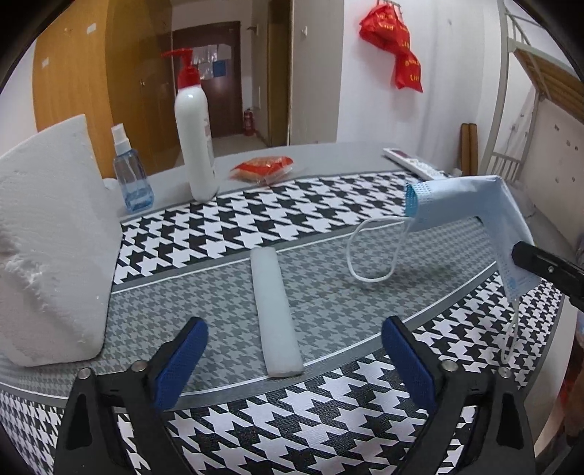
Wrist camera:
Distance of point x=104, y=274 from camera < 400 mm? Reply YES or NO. YES
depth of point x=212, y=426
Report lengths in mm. approximately 96 mm
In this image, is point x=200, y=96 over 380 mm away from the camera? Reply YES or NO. NO
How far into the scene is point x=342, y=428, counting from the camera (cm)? approximately 9.8 cm
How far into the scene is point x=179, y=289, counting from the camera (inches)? approximately 6.6 in
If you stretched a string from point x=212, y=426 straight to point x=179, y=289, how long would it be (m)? approximately 0.113 m
